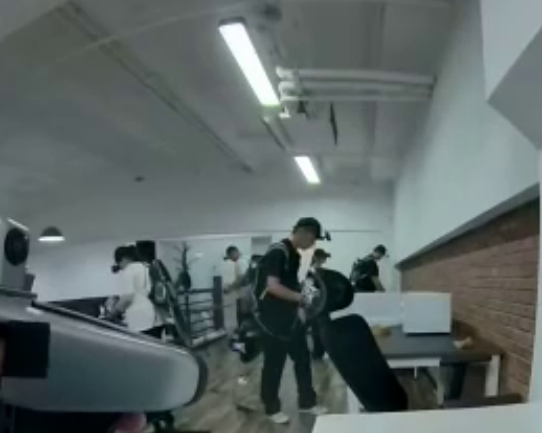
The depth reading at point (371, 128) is 4.11 m.
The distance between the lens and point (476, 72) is 1.48 m.
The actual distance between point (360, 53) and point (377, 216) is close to 2.64 m.
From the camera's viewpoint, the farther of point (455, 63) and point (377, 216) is point (377, 216).
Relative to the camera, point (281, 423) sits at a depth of 2.12 m.
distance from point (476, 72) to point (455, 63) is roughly 0.49 m
